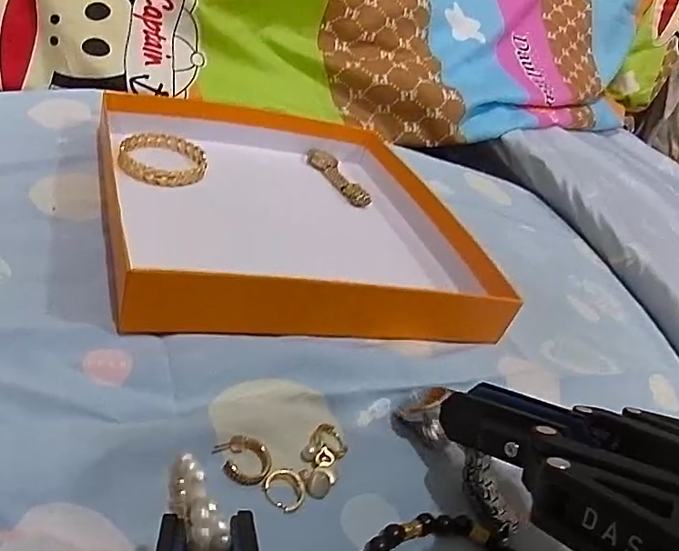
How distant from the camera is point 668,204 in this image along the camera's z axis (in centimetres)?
72.6

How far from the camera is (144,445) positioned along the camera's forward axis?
0.18 meters

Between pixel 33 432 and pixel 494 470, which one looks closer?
pixel 33 432

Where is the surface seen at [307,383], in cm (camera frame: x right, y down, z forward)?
(-1.3, 4.5, 23.1)

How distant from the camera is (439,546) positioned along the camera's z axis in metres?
0.19

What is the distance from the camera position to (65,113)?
14.40 inches

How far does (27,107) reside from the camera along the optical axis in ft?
1.18

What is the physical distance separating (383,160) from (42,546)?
357mm

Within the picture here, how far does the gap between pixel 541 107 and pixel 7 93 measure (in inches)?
24.90

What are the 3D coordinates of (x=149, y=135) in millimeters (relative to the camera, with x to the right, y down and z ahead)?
(-123, -99, 359)

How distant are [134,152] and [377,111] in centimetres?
32.1

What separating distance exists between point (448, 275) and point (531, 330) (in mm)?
63

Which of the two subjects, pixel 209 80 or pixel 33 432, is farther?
pixel 209 80

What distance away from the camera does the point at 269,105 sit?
532mm

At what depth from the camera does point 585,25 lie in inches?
31.76

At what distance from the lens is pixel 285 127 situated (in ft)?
1.35

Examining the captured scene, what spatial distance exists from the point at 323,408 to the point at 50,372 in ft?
0.36

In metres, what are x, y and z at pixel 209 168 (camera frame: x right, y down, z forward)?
(-0.082, -0.072, 0.358)

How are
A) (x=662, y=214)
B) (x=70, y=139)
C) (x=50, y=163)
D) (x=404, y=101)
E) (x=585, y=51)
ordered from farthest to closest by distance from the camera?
(x=585, y=51) → (x=662, y=214) → (x=404, y=101) → (x=70, y=139) → (x=50, y=163)

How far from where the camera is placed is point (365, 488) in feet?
0.66

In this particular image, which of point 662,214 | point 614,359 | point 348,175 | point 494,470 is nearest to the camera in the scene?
point 494,470

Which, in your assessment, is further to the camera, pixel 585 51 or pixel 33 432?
pixel 585 51

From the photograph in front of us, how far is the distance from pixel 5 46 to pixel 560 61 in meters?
0.74
